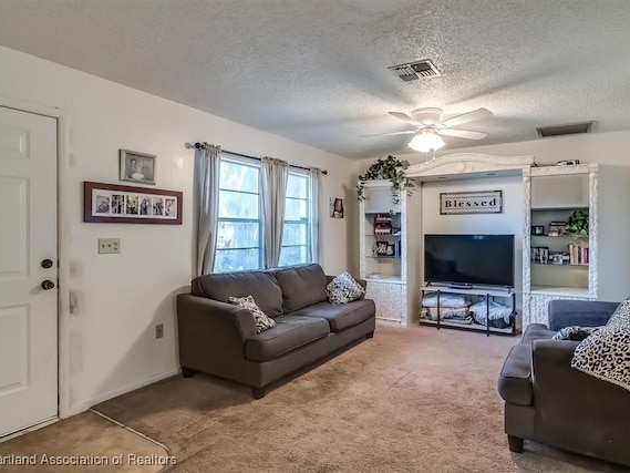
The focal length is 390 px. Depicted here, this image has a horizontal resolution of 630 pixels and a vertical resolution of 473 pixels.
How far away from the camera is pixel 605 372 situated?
190 centimetres

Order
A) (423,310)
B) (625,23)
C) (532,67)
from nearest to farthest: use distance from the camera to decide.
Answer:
(625,23) → (532,67) → (423,310)

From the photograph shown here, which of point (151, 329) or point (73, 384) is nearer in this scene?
point (73, 384)

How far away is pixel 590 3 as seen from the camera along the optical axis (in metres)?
1.89

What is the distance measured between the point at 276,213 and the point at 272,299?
3.48 feet

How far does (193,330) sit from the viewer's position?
11.0 feet

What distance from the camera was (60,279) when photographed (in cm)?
280

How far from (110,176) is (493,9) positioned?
9.23 feet

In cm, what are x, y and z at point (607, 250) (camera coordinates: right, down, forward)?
(335, 17, 439)

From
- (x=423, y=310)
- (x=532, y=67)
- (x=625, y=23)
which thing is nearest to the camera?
(x=625, y=23)

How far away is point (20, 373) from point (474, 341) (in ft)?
13.8

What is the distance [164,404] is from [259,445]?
968mm

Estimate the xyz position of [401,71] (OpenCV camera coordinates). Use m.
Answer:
(0.61, -1.15, 2.73)

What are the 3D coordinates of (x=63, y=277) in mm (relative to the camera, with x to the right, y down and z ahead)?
(-1745, 285, 2810)

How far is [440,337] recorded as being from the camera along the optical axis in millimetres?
4710

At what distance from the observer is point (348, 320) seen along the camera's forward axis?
3966 mm

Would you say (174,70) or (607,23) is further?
(174,70)

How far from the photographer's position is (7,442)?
8.07ft

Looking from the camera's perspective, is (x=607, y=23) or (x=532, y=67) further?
(x=532, y=67)

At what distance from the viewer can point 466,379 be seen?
3.34m

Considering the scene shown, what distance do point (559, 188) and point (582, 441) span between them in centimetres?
319

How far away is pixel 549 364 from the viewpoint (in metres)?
2.07

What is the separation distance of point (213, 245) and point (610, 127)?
4.39 metres
